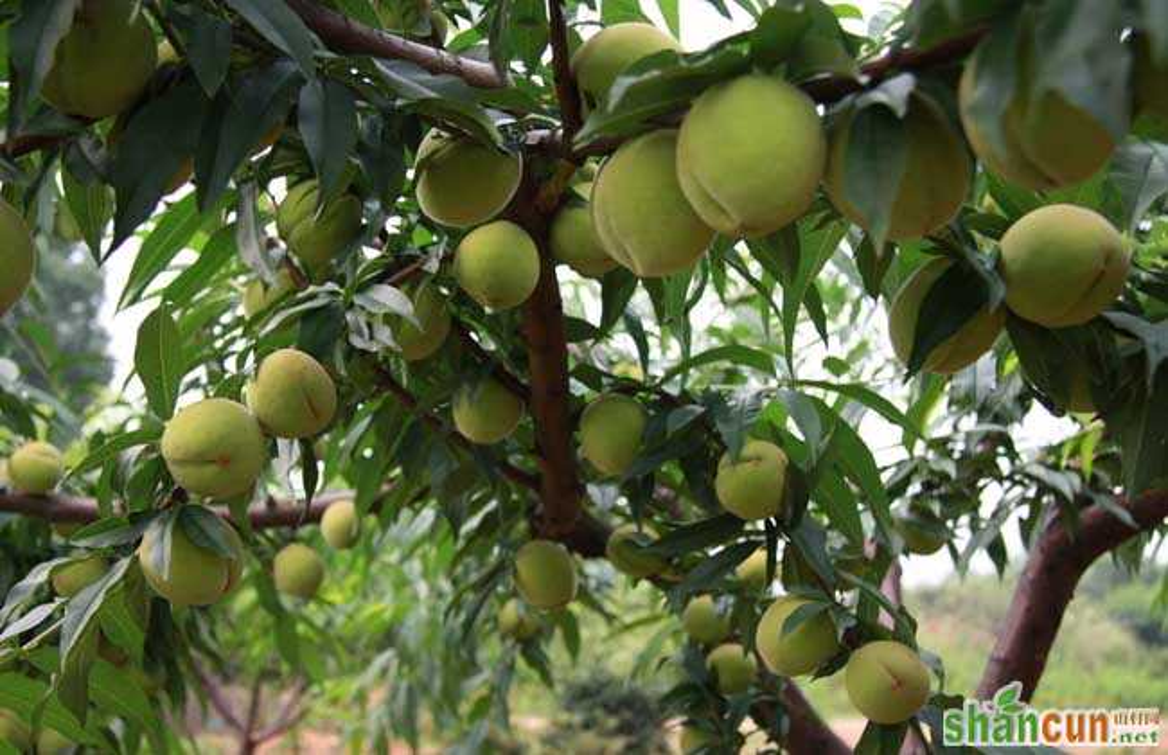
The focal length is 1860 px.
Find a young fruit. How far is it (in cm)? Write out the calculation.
Location: (752, 155)
Edges: (730, 236), (771, 76)
Size in the image = √((771 - 730)² + (236 - 76)²) = 165 px
Real size ≈ 6.3 cm
Depth = focal length × real size / size in the image = 1860 × 6.3 / 165 = 71.0 cm
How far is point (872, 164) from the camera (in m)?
0.71
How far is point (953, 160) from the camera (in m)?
0.72
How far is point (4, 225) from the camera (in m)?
0.78
